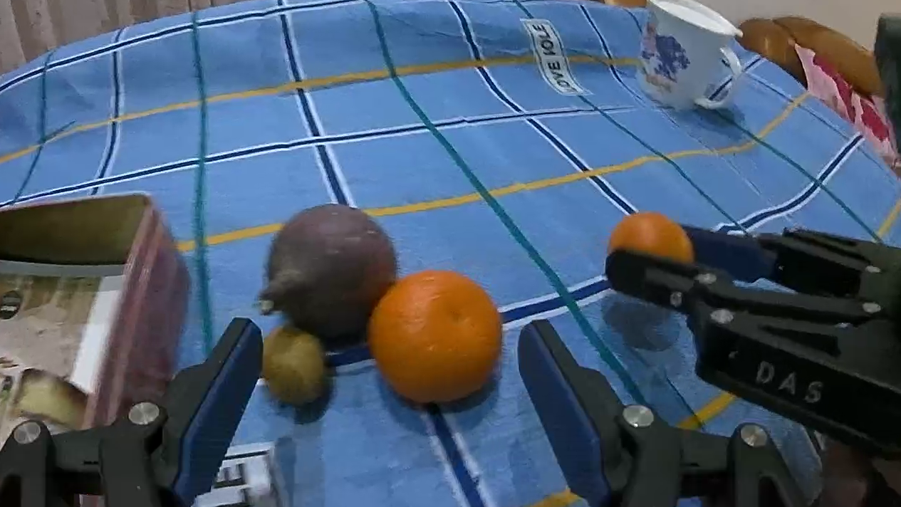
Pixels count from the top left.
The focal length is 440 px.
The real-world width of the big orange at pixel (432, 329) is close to 2 inches.
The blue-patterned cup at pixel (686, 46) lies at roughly 12 inches from the camera.
